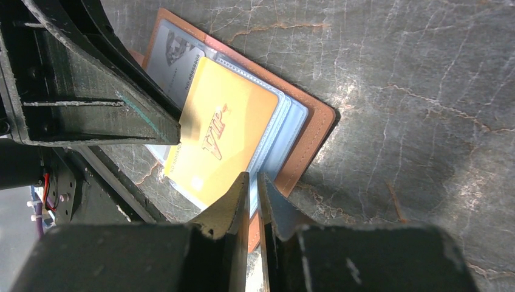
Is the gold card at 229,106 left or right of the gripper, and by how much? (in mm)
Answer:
14 mm to the left, more or less.
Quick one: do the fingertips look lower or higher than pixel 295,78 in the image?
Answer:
The fingertips are lower in the image.
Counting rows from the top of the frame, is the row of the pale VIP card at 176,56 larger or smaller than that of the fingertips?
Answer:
The row number is smaller for the pale VIP card at 176,56.
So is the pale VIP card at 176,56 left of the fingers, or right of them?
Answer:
Left, judging by the image.
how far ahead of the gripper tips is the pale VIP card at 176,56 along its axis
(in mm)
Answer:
85 mm in the pointing direction.
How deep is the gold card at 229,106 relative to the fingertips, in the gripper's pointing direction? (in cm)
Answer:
3 cm more.
